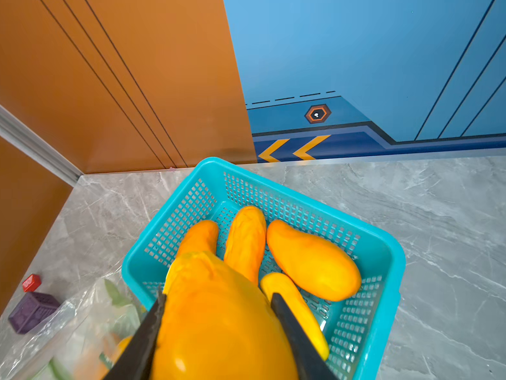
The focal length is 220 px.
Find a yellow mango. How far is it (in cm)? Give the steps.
Pixel: (312, 261)
Opposite edges: (299, 286), (323, 238)
Apparent span = sqrt((323 - 299)^2 + (286 - 238)^2) = 54 px
Physical span ≈ 7.7 cm
Depth = focal length * physical span / apparent span = 220 * 7.7 / 54 = 31.4 cm
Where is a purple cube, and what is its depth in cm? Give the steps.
Pixel: (37, 305)
Opposite edges: (22, 297), (40, 321)
Apparent span = sqrt((40 - 22)^2 + (321 - 297)^2) = 30 px
Physical span ≈ 6.0 cm
Depth = focal length * physical span / apparent span = 220 * 6.0 / 30 = 44.0 cm
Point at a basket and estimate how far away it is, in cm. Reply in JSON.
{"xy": [220, 187], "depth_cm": 47.0}
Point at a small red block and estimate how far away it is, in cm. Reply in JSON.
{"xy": [31, 283], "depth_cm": 51.2}
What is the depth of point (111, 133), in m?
0.55
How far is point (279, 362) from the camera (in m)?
0.07
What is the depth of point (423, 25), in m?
0.29
